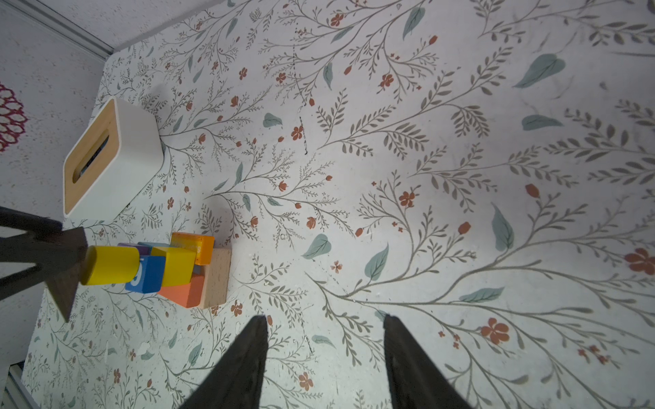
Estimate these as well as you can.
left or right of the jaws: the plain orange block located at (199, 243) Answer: My answer: left.
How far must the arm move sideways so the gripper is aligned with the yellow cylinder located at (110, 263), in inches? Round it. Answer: Estimate: 7 in left.
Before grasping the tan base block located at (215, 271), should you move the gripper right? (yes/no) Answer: no
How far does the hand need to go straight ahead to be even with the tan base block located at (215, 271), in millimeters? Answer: About 135 mm along the axis.
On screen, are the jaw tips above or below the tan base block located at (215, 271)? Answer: In the picture, the jaw tips are below the tan base block located at (215, 271).
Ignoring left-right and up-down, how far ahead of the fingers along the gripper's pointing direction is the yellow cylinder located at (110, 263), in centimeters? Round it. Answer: Approx. 9 cm.
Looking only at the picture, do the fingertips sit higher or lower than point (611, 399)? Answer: The fingertips are higher in the picture.
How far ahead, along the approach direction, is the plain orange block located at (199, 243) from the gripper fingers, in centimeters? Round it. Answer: I'd say 14 cm.
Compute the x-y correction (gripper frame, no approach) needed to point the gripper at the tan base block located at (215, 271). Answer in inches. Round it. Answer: Go 5 in left and 4 in down.
